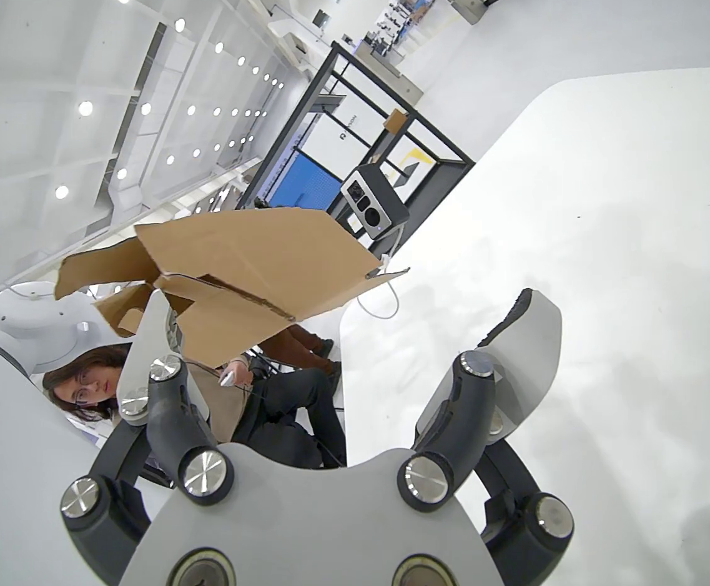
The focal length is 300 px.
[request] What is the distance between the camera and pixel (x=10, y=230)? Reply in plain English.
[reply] Seen from the camera, pixel (x=10, y=230) lies at a depth of 297.5 cm.
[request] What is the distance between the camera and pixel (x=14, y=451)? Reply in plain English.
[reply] Seen from the camera, pixel (x=14, y=451) lies at a depth of 26.2 cm.
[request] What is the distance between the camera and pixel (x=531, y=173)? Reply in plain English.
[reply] Seen from the camera, pixel (x=531, y=173) lies at a depth of 40.8 cm.
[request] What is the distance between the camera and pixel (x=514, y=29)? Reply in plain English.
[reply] Seen from the camera, pixel (x=514, y=29) lies at a depth of 226.3 cm.
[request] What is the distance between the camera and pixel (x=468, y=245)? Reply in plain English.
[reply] Seen from the camera, pixel (x=468, y=245) lies at a depth of 45.5 cm.
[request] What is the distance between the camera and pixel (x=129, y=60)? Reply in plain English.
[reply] Seen from the camera, pixel (x=129, y=60) lies at a depth of 325.2 cm.
